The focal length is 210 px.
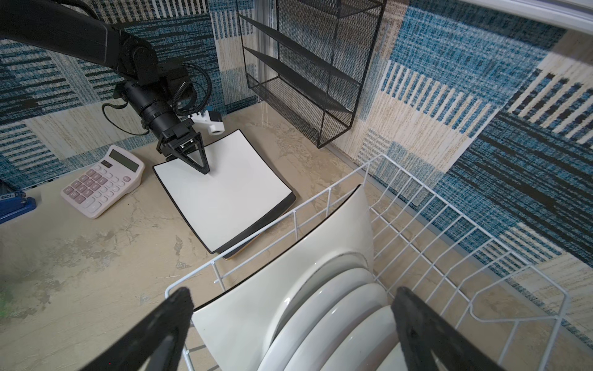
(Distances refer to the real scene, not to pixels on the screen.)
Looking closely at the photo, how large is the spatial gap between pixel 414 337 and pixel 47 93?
2.396 feet

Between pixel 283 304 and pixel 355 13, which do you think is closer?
pixel 283 304

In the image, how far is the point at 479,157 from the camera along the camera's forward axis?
0.39m

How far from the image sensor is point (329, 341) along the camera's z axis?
18.9 cm

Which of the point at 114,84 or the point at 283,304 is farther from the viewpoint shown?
the point at 114,84

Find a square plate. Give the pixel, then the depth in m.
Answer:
(272,289), 0.185 m

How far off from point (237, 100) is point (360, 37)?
0.48 meters

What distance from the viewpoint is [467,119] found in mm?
381

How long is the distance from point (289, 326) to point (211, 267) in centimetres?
25.1

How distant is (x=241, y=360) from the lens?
0.18 m

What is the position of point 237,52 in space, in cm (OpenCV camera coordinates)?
(-18.1, -39.3, 66.9)

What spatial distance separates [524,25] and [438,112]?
0.484ft

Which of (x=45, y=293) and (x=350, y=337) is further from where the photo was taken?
(x=45, y=293)

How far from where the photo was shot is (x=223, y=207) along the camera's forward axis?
44.0 centimetres

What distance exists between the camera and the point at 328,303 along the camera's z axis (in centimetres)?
20.4

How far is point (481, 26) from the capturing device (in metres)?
0.32

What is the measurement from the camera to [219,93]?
2.331ft

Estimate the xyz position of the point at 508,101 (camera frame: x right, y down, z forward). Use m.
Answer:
(0.343, -0.121, 0.332)

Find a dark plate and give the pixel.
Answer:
[267,218]
